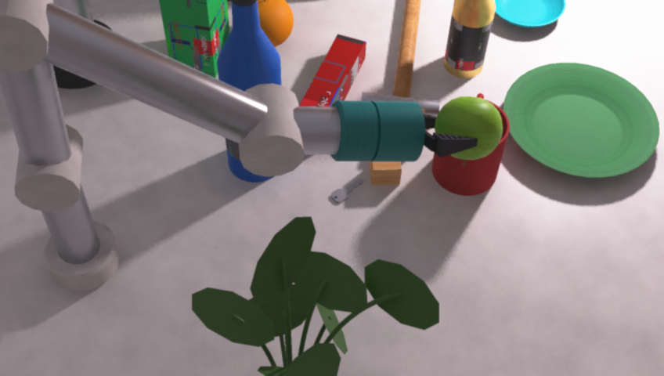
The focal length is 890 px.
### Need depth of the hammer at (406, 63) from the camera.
Approx. 51.0 inches.

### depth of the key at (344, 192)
Approx. 46.4 inches.

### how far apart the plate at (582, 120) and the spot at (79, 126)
Approx. 27.8 inches.

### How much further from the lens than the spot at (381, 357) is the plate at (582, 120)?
Approx. 9.0 inches.

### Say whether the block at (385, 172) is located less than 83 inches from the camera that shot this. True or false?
True.

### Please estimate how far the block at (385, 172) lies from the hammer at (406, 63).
Approx. 8.2 inches.

